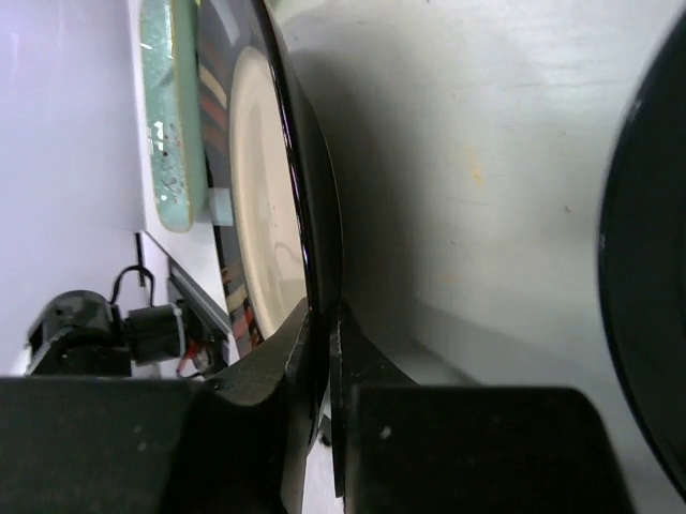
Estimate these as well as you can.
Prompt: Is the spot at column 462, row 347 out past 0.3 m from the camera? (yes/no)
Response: no

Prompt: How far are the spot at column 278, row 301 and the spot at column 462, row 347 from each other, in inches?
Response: ~5.1 in

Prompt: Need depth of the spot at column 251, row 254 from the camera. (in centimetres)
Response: 26.9 cm.

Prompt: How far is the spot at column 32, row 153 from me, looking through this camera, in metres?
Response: 0.612 m or so.

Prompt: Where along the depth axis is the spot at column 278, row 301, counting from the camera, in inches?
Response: Somewhere near 9.6 in.

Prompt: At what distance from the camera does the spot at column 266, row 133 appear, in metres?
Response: 0.228 m or so.

